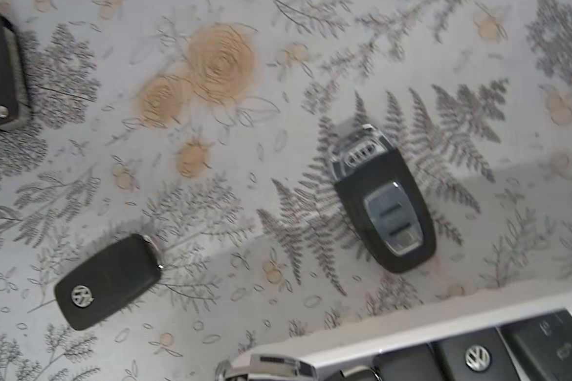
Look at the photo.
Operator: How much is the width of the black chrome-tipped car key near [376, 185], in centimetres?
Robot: 3.9 cm
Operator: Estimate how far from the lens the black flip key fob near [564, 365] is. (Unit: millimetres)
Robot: 170 mm
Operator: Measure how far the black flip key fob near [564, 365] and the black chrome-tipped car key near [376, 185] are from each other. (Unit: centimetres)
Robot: 12.9 cm
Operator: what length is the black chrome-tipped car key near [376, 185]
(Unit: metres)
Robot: 0.077 m
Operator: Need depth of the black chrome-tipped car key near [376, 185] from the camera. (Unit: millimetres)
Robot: 180 mm
